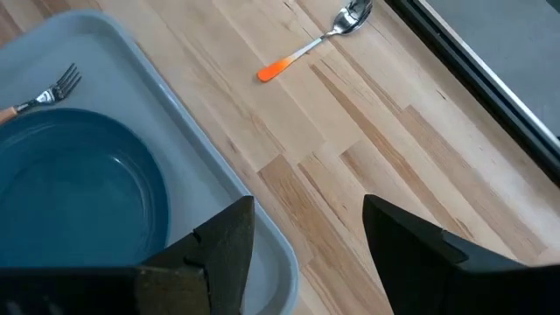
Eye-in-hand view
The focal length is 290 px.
After spinning the image a full circle, would the fork located at (59,90) lie right or left of centre?
left
If the image is rotated 180 degrees, which side of the spoon located at (351,17) does the fork located at (59,90) end up on: left or right?
right
Which of the spoon located at (351,17) or the fork located at (59,90) sits with a smaller gap to the image's upper border?
the spoon
